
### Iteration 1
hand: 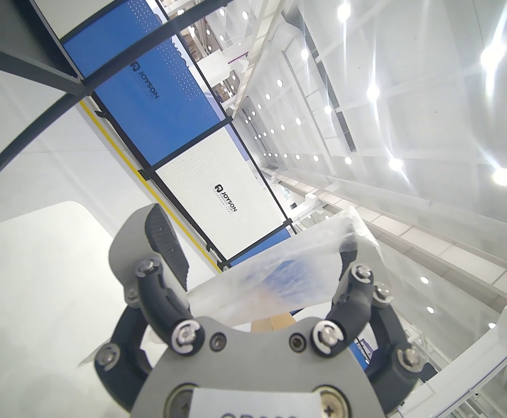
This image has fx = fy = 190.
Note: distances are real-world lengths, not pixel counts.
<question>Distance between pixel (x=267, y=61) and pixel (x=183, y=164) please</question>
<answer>about 11.43m</answer>
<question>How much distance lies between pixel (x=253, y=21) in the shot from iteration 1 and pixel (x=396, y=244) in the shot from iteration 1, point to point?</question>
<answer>about 12.23m</answer>
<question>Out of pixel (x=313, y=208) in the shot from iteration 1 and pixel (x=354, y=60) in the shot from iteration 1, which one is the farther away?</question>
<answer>pixel (x=313, y=208) in the shot from iteration 1</answer>

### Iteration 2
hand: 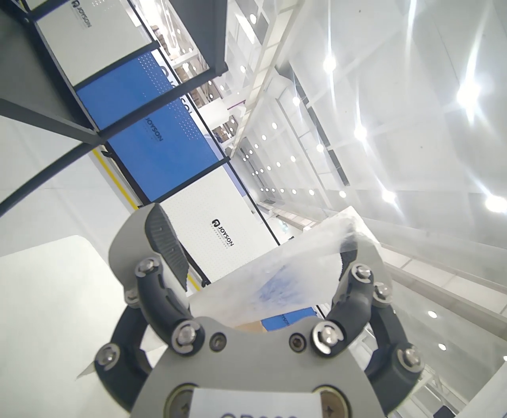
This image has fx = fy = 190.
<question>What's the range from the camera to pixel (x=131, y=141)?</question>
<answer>about 2.03m</answer>

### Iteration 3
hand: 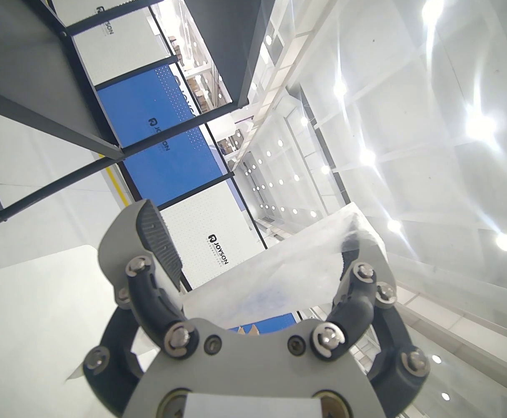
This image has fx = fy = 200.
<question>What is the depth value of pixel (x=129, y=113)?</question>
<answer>about 2.14m</answer>
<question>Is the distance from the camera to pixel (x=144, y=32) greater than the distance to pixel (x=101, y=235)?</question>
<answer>yes</answer>

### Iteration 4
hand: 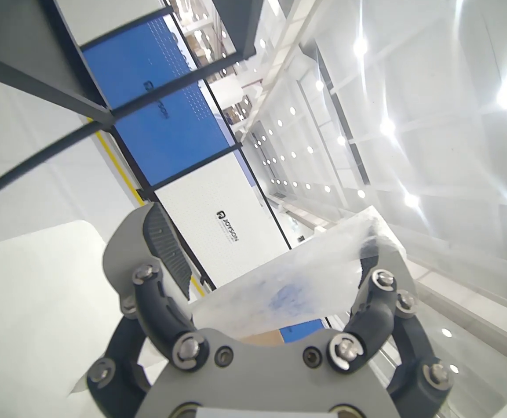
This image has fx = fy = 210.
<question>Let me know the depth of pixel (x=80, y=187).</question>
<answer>about 1.43m</answer>
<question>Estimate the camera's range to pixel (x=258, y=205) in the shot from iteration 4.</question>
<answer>about 2.41m</answer>
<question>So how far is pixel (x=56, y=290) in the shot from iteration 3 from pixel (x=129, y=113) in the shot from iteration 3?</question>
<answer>about 2.42m</answer>
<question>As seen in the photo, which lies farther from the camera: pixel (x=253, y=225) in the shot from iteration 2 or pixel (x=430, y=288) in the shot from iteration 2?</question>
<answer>pixel (x=430, y=288) in the shot from iteration 2</answer>
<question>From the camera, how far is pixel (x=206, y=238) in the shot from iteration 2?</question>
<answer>about 2.35m</answer>
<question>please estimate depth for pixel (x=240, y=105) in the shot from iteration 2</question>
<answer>about 11.50m</answer>
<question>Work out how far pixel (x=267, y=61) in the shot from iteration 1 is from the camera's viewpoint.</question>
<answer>about 10.40m</answer>
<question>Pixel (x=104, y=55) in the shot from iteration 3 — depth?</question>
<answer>about 2.03m</answer>
